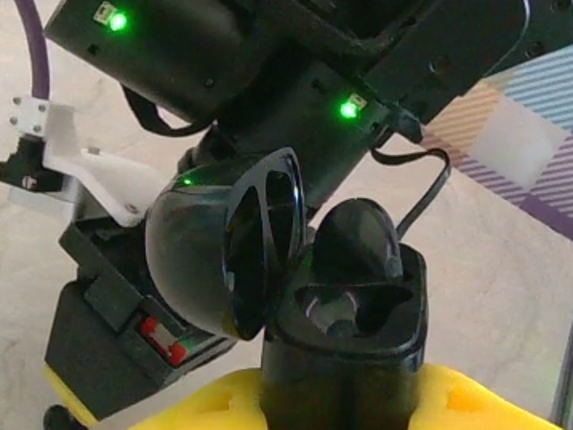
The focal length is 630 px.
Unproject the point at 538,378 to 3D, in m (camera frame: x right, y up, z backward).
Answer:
(0.189, -0.122, -0.463)

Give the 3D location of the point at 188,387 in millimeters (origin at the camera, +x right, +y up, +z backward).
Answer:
(-54, -95, -358)

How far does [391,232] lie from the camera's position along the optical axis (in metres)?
0.094

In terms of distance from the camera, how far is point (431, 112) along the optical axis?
0.212 metres

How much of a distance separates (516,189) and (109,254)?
0.613 m

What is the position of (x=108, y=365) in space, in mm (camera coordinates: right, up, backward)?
(-70, -59, -259)

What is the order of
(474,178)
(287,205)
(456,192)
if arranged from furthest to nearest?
1. (474,178)
2. (456,192)
3. (287,205)

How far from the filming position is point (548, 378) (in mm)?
467

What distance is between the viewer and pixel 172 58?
0.207 meters

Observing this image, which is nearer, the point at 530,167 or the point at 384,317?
the point at 384,317

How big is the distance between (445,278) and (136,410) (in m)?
0.282

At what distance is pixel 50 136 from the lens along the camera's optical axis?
27.2 centimetres

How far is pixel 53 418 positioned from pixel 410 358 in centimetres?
27.8

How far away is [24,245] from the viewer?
0.396m

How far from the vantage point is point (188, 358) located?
0.789ft

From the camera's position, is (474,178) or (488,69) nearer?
(488,69)

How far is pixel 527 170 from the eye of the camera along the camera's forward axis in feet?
2.391

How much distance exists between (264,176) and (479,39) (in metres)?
0.129

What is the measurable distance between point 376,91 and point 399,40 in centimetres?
2.0

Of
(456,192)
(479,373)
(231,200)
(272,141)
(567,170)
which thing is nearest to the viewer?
(231,200)

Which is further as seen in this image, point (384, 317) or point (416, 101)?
point (416, 101)

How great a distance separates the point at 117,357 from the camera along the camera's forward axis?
255 millimetres

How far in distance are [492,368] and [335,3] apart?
1.070ft
